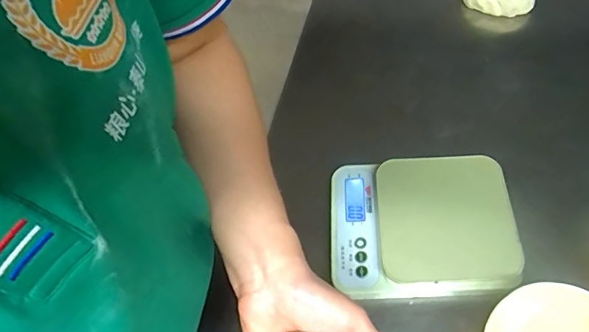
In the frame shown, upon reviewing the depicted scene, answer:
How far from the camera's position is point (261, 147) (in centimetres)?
36.7

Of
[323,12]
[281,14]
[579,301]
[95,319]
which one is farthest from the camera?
[281,14]

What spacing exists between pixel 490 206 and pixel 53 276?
0.392 meters

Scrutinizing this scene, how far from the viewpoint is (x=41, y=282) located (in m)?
0.193

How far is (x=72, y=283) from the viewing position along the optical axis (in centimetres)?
20.2

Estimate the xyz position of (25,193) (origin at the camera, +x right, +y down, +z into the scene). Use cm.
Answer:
(-9.8, 0.9, 18.2)

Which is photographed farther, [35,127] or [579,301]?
[579,301]

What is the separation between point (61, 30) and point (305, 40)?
648mm

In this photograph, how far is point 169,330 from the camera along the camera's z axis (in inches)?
11.01

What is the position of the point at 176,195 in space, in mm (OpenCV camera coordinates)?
(-67, 16, 276)

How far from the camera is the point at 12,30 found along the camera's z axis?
0.171 metres

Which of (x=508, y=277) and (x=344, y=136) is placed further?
(x=344, y=136)

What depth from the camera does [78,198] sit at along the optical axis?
0.641ft

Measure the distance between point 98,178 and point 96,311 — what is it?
0.211 ft

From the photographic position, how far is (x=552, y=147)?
528 millimetres

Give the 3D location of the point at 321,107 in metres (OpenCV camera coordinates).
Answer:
(0.055, -0.111, 0.808)

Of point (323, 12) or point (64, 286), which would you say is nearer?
point (64, 286)

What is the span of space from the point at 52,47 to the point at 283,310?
0.219 metres

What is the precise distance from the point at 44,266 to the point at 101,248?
21 millimetres

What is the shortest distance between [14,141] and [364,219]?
354 millimetres

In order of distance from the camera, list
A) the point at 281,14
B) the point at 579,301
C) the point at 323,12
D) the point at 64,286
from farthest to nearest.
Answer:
the point at 281,14 → the point at 323,12 → the point at 579,301 → the point at 64,286

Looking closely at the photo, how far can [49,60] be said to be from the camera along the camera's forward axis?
0.178m

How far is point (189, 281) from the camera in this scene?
301mm
